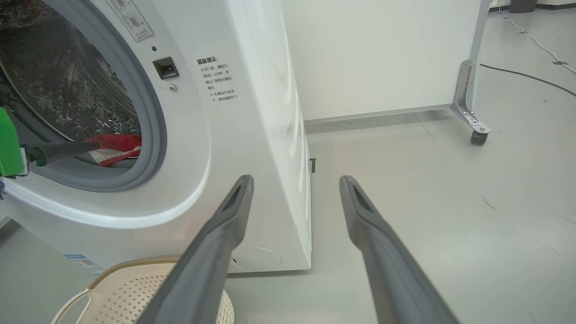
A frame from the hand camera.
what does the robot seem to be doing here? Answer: handling laundry at a washing machine
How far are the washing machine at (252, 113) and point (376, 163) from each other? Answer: about 57.5 centimetres
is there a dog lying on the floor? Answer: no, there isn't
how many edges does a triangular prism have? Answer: nine edges
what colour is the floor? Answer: light grey
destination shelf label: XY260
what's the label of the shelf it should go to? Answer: it should go to the shelf labelled XY260.
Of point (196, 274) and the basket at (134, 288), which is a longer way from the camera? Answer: the basket at (134, 288)
